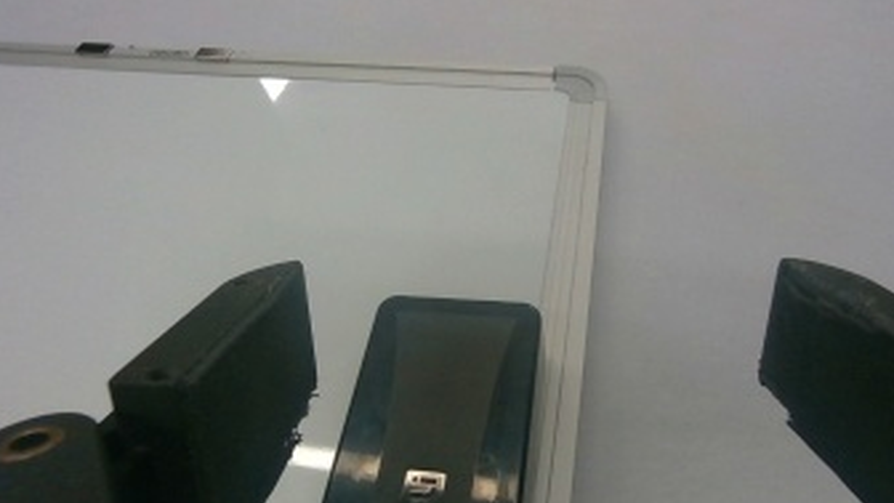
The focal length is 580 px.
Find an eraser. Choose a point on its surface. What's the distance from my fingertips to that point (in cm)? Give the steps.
Where the fingertips would meet: pixel (542, 331), depth ≈ 11.2 cm
Eraser: pixel (432, 445), depth ≈ 14.5 cm
Forward = object depth - fingertip depth = 14.5 - 11.2 = 3.3 cm
Right of the fingertips ≈ -2.5 cm
Down from the fingertips ≈ 3.1 cm
Straight-line distance = √(forward² + right² + down²) = √(3.3² + (-2.5)² + 3.1²) = 5.2 cm
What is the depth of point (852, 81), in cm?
28.0
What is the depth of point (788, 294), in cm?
8.9
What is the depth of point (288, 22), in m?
0.33
